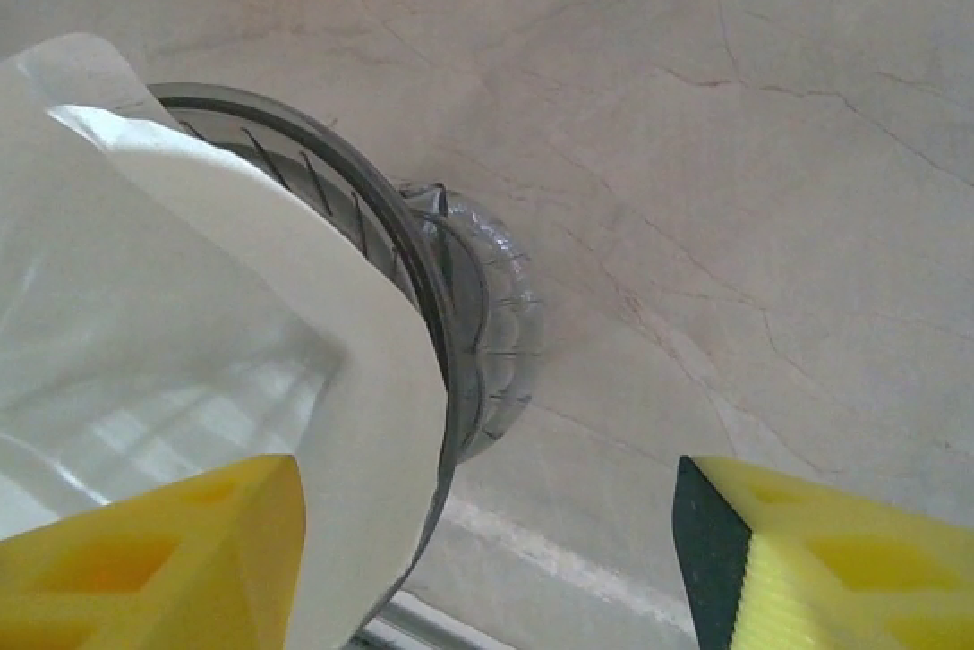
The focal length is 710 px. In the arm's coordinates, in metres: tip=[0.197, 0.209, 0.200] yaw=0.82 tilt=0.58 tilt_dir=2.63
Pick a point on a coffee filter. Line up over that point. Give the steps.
Coffee filter: pixel (129, 278)
Going straight down, the gripper lands at: (561, 362)
Error right in the image: about -0.080 m
Error up in the image: about 0.030 m
Image right, in the arm's axes = (cos(yaw), sin(yaw)) = (cos(0.82), sin(0.82)) = (0.682, 0.731)
Image up, in the arm's axes = (-sin(yaw), cos(yaw)) = (-0.731, 0.682)
Move = error right * image right + error up * image up = -0.080 * (0.682, 0.731) + 0.030 * (-0.731, 0.682) = (-0.076, -0.038) m
Target = tip + move = (0.197, 0.209) + (-0.076, -0.038) = (0.121, 0.171) m
Distance to move = sqrt((-0.076)^2 + (-0.038)^2) = 0.085 m
Lined up to begin with (within 0.02 m)? 0.085 >= 0.02, so no
